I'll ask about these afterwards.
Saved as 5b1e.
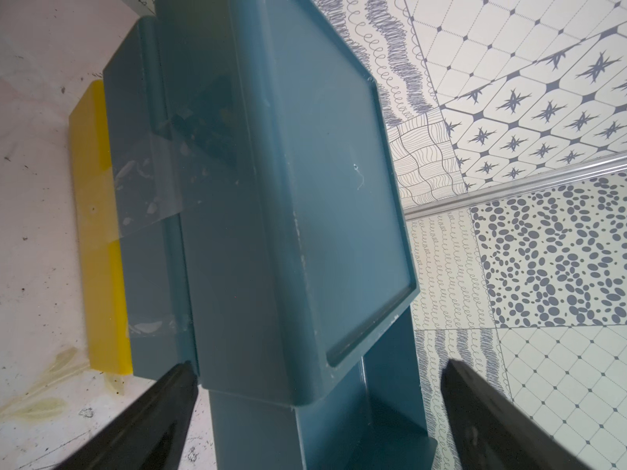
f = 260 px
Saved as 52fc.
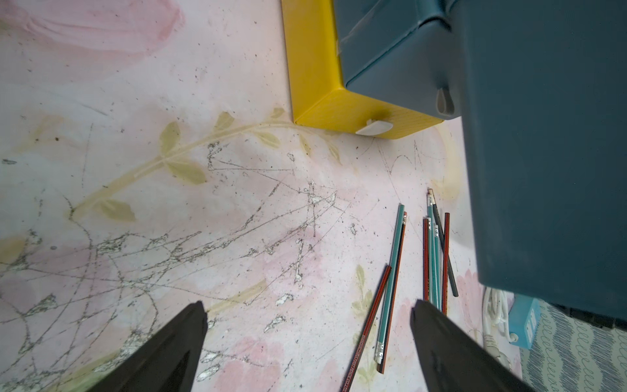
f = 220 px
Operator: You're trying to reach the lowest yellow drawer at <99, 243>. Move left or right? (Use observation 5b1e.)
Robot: left
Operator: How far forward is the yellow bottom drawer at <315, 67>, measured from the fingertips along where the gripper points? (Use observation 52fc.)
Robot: 6.1 inches
